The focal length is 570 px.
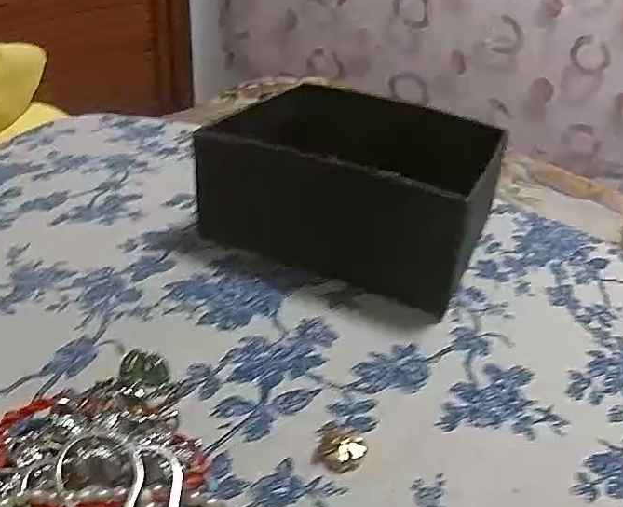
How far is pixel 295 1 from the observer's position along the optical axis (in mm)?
2140

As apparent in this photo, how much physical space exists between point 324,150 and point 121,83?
1.036 metres

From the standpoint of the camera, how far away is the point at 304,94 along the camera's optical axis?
0.354m

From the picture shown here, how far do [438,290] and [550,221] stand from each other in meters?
0.155

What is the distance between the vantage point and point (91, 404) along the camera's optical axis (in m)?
0.176

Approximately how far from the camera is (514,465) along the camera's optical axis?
18.1 cm

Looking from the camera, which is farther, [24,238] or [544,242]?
[544,242]

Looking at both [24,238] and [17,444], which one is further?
[24,238]

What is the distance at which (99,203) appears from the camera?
322 millimetres

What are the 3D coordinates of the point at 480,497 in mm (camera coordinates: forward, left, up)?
(167, -57, -73)

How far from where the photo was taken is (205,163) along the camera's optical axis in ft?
0.870

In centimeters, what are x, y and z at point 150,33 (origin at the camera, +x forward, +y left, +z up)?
(130.7, 35.2, 55.8)

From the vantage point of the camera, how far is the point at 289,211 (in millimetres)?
259

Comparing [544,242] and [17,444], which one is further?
[544,242]

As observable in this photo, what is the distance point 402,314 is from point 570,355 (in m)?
0.080

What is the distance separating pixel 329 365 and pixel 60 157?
0.918ft

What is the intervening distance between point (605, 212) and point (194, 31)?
1.731 m

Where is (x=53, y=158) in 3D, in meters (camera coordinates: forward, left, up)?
(0.389, 0.181, 0.077)

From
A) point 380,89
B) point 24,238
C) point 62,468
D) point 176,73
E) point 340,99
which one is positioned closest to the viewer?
point 62,468

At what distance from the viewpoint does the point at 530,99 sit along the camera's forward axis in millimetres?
1959

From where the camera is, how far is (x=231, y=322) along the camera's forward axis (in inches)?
9.09

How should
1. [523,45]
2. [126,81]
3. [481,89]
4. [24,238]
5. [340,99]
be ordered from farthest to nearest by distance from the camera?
1. [481,89]
2. [523,45]
3. [126,81]
4. [340,99]
5. [24,238]

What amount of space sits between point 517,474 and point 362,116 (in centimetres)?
23.7
